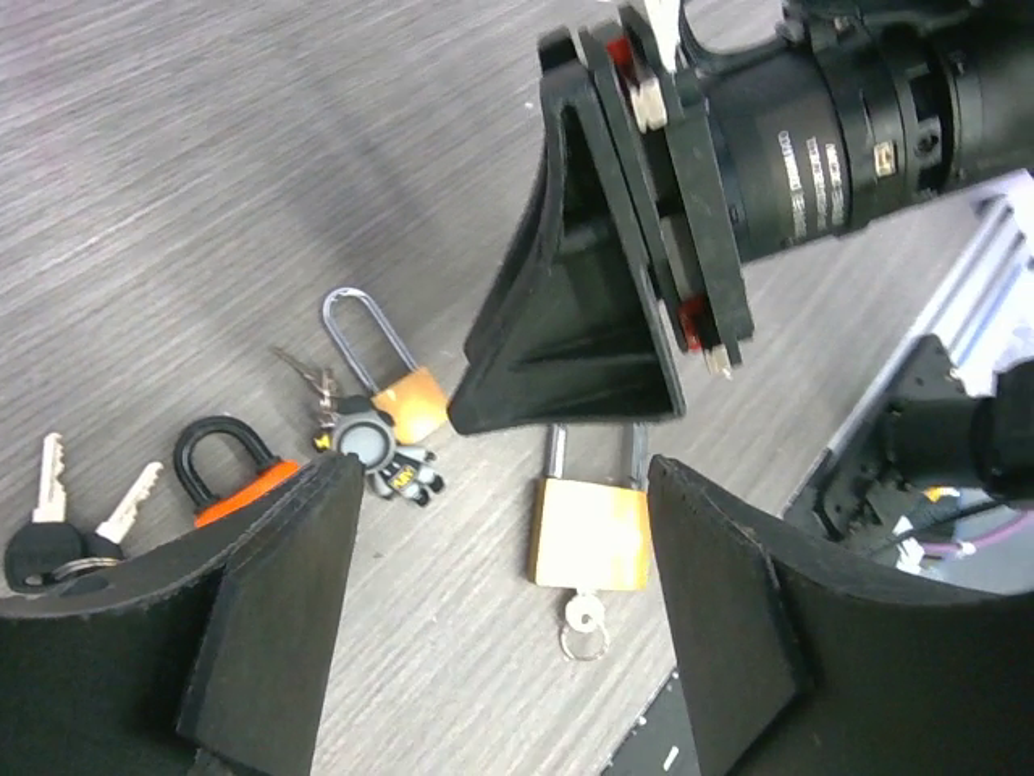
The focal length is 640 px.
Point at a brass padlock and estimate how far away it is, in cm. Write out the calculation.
Location: (414, 400)
Edges: (337, 290), (431, 431)
Size in pixels = sqrt((431 - 337)**2 + (431 - 290)**2) = 169 px
Physical size ~ 7.4 cm
Depth = focal length * physical size / size in pixels = 640 * 7.4 / 169 = 28.0 cm
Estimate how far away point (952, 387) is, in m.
0.491
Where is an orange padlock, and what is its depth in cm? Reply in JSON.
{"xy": [196, 489], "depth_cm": 23.3}
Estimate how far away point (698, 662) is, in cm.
11.2
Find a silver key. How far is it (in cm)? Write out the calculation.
Location: (52, 501)
Edges: (49, 434), (49, 521)
Size in pixels = 521 - 434 = 87 px
Physical size ~ 3.0 cm
Depth = focal length * physical size / size in pixels = 640 * 3.0 / 87 = 22.1 cm
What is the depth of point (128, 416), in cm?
23.5
